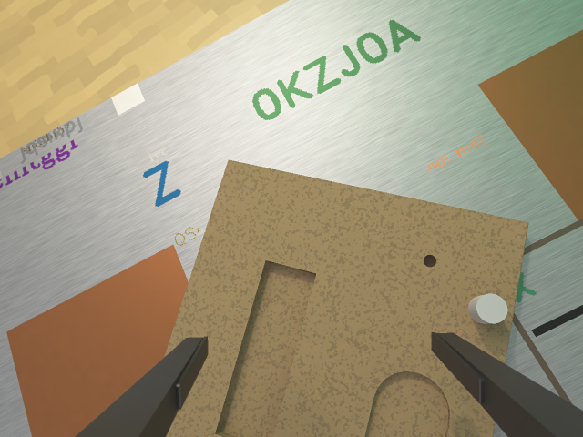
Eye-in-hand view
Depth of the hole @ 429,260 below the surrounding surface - 7 mm
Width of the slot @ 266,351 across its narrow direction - 25 mm
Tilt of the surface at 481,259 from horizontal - 0 deg
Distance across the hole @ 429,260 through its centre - 6 mm
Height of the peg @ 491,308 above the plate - 14 mm
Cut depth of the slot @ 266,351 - 6 mm
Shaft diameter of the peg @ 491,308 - 11 mm
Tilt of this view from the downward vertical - 17 deg
